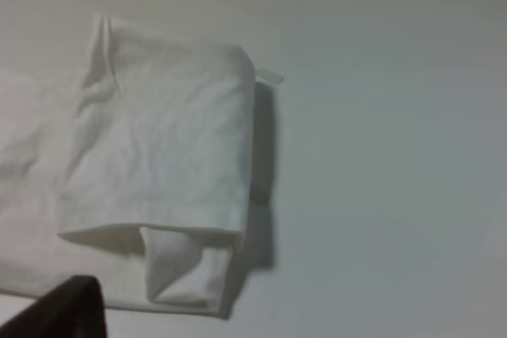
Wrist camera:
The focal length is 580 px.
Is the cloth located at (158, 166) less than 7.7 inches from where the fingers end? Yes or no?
No
